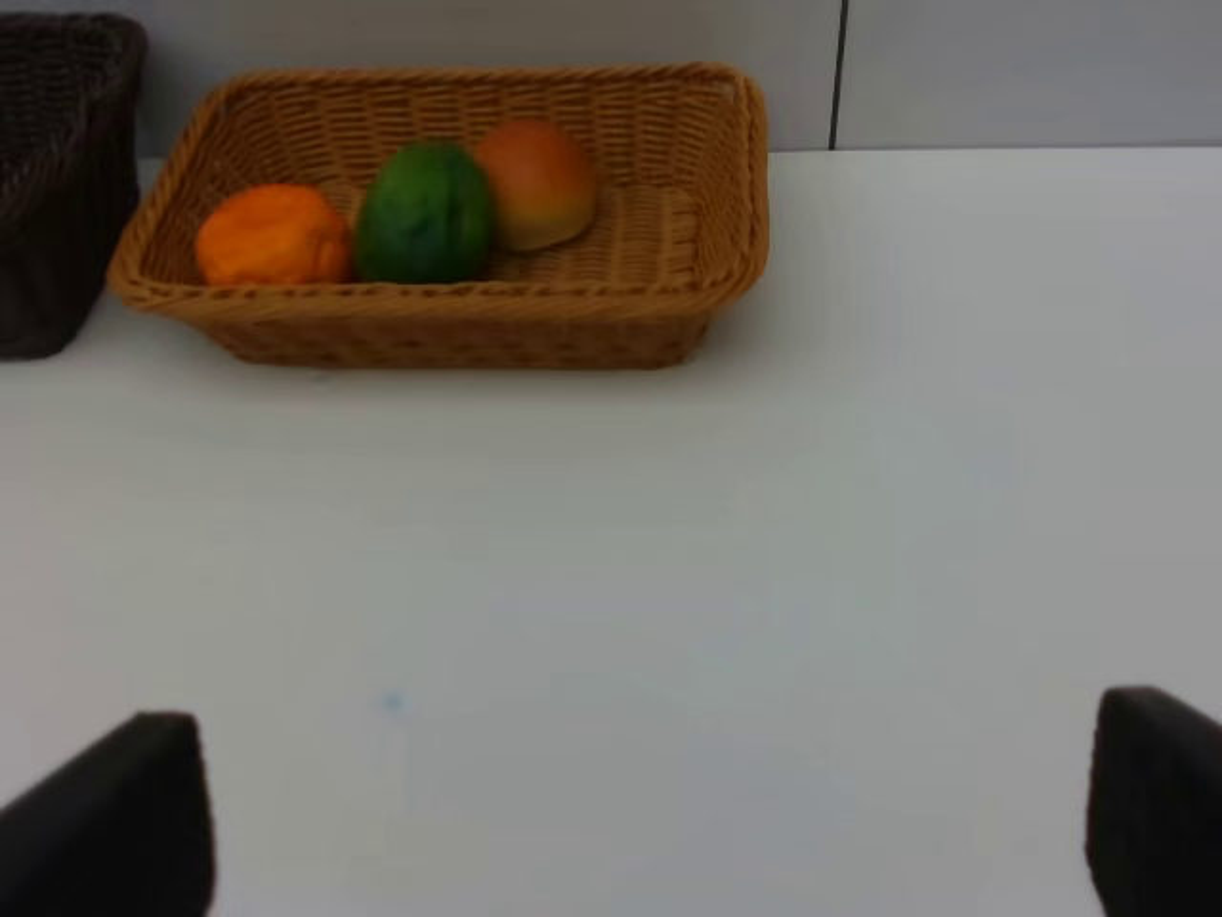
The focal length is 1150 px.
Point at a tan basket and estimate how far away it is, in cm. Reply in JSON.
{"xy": [459, 327], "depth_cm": 50.8}
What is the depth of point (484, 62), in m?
0.627
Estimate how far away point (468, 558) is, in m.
0.473
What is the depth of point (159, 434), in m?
0.535
